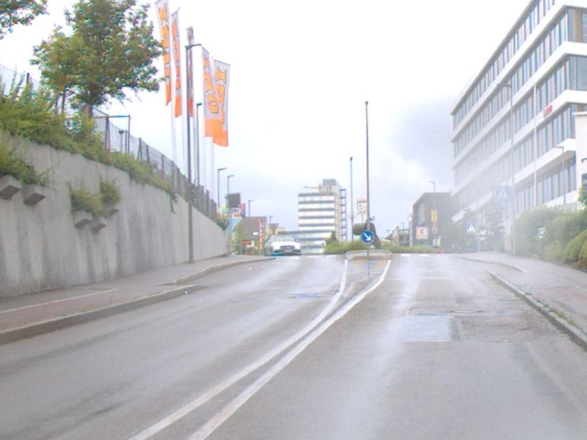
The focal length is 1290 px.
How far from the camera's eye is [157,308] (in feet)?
84.2

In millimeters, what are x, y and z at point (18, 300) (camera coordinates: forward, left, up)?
(26572, 5356, -1513)

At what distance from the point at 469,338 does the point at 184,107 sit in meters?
43.4

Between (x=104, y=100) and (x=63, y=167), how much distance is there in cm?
1445

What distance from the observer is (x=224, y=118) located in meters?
71.7

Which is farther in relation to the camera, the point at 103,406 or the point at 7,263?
the point at 7,263

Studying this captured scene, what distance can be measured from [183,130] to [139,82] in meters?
15.7

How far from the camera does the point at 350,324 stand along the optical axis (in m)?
20.0

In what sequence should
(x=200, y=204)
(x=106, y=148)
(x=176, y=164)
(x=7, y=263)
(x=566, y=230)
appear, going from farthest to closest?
(x=200, y=204) → (x=176, y=164) → (x=566, y=230) → (x=106, y=148) → (x=7, y=263)

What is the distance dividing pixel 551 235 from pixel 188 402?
136ft

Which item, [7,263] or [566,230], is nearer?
[7,263]

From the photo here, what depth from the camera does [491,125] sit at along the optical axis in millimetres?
63589

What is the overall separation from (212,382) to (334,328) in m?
6.09

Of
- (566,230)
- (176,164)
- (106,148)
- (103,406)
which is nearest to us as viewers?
(103,406)

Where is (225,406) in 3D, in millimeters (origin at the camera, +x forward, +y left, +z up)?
(11559, 583, -1564)

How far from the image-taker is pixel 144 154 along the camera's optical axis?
147 ft

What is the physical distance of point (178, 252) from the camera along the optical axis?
47.6 m

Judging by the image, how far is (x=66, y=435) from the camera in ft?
33.9

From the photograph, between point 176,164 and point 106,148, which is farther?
point 176,164

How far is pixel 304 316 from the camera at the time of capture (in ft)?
72.0

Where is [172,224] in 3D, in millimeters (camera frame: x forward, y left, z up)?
(47142, 4227, -164)

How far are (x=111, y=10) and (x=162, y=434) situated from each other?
111 feet

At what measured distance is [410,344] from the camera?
16448 millimetres
